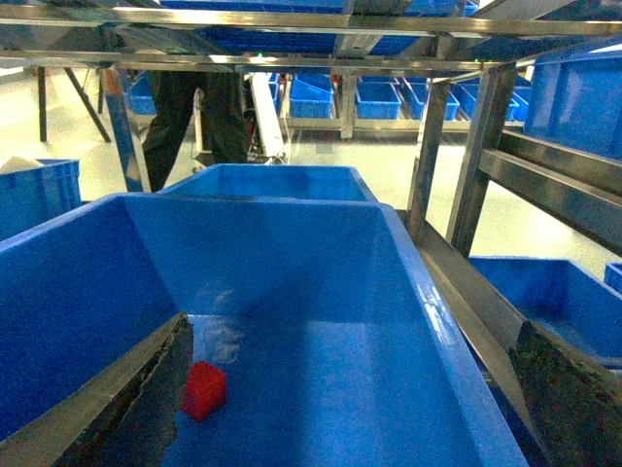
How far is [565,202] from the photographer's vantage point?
1.796 feet

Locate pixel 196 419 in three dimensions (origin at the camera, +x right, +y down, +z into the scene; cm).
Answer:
(-11.5, 16.8, 36.5)

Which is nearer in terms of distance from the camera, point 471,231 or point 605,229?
point 605,229

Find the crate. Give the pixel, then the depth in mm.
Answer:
(425, 292), 272 mm

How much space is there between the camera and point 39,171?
789 mm

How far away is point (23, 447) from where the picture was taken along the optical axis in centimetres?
6.0

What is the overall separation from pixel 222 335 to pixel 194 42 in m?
0.387

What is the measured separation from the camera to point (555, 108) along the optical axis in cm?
80.3

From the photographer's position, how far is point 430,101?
0.828m

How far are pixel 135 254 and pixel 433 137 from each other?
0.656 meters

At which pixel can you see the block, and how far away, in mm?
[204, 389], 360 mm

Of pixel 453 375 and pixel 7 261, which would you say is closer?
pixel 453 375

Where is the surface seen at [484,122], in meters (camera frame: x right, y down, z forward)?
(0.339, -0.246, 0.797)

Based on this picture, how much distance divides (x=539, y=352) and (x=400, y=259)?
0.243 meters

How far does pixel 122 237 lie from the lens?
19.26 inches

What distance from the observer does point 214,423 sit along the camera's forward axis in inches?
14.43

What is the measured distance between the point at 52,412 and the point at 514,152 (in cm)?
85.6

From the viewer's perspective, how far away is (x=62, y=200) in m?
0.865

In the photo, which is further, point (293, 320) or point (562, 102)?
point (562, 102)
